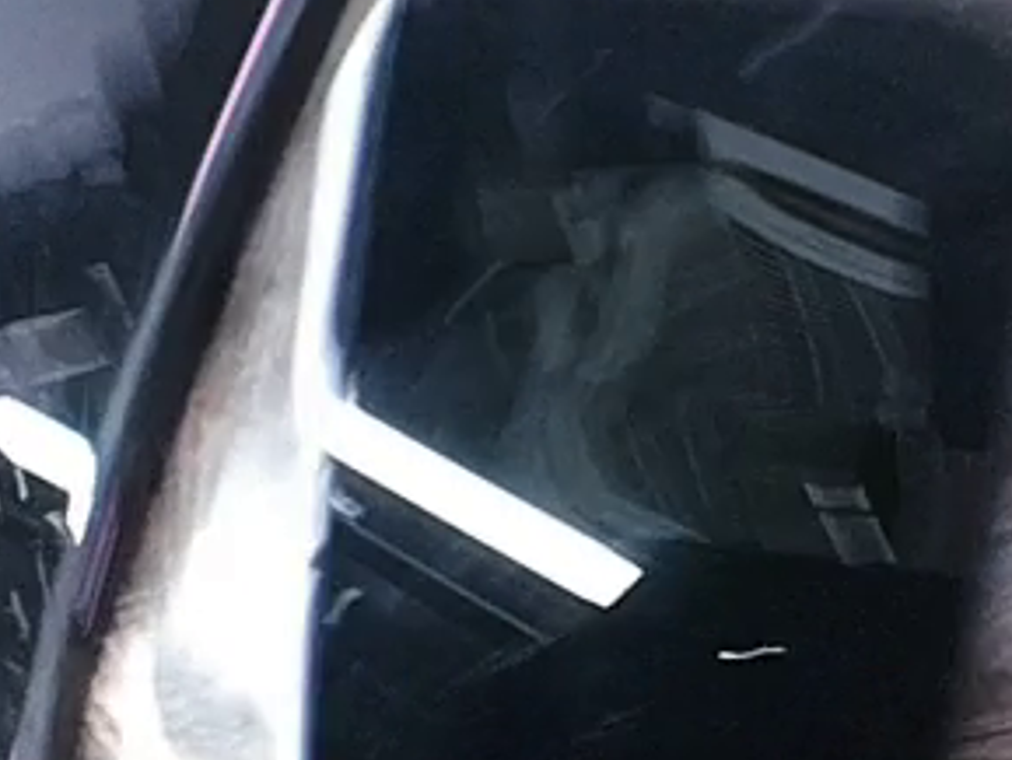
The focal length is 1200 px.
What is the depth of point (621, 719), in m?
0.125
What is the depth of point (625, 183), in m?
0.123
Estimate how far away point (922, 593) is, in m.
0.122
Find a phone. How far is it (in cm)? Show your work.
Location: (670, 246)
Opposite edges: (318, 561), (960, 647)
Span in pixels = sqrt((960 - 318)**2 + (647 - 561)**2) = 648 px
True span ~ 7.0 cm
Distance from the camera = focal length * true span / span in pixels = 1200 * 7.0 / 648 = 13.0 cm
